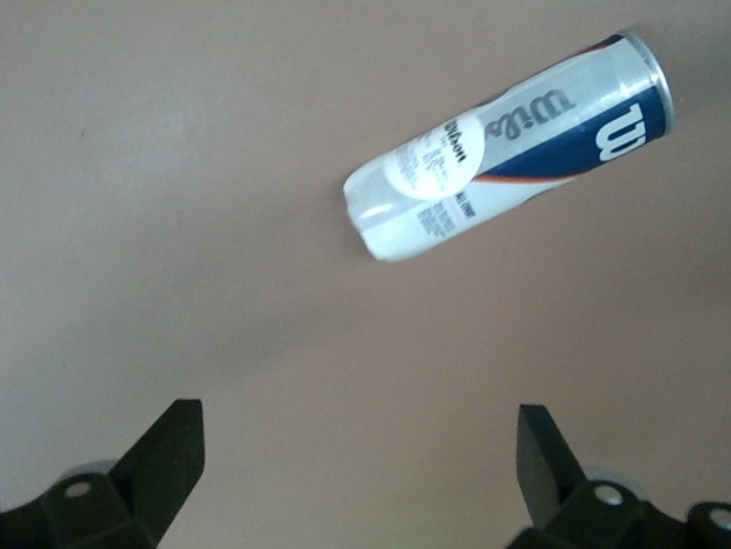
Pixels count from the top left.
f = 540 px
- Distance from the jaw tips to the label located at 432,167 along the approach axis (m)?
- Approx. 0.187 m
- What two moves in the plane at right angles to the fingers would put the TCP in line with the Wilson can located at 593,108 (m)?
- Right 0.129 m, up 0.122 m
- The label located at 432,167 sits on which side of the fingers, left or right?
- Right
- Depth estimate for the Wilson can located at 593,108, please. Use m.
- Approx. 0.319 m
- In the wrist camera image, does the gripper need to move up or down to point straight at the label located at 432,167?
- Up
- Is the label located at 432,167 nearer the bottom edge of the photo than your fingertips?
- No
